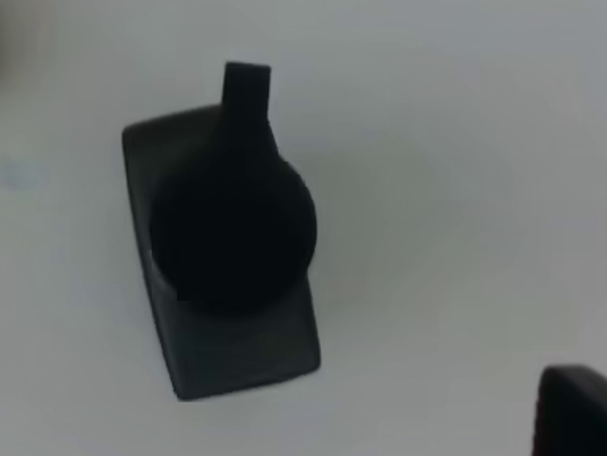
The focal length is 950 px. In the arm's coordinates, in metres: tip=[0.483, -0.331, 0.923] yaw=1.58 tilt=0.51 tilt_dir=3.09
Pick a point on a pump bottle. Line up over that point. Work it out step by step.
Pump bottle: pixel (217, 254)
Going straight down, the gripper lands at: (183, 369)
Error right in the picture: about 0.005 m
Error up in the picture: about 0.024 m
Picture right, in the arm's axes = (cos(yaw), sin(yaw)) = (cos(1.58), sin(1.58)) = (-0.009, 1.000)
Picture up, in the arm's axes = (-sin(yaw), cos(yaw)) = (-1.000, -0.009)
Move = error right * picture right + error up * picture up = 0.005 * (-0.009, 1.000) + 0.024 * (-1.000, -0.009) = (-0.024, 0.005) m
Goal = tip + move = (0.483, -0.331) + (-0.024, 0.005) = (0.459, -0.326) m
Distance to move = sqrt((-0.024)^2 + 0.005^2) = 0.025 m
Lined up before the move (within 0.02 m)? 0.025 >= 0.02, so no
